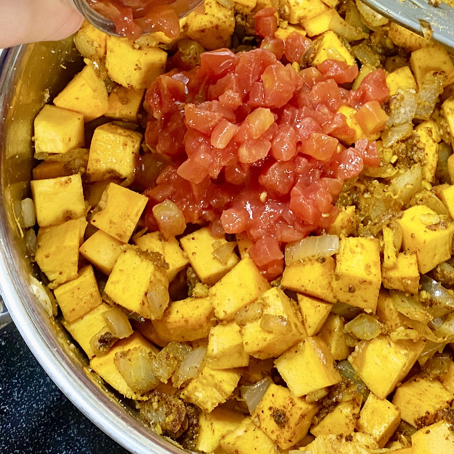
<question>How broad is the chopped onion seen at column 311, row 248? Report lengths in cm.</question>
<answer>0.8 centimetres.</answer>
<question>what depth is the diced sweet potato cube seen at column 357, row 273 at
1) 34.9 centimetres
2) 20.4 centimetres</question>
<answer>1</answer>
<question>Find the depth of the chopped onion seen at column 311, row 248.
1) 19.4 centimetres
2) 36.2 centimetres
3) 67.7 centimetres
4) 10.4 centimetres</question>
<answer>2</answer>
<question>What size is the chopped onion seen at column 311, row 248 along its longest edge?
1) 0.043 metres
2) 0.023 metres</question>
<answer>2</answer>
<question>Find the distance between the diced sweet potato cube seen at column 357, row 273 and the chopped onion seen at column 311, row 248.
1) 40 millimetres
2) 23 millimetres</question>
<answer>2</answer>
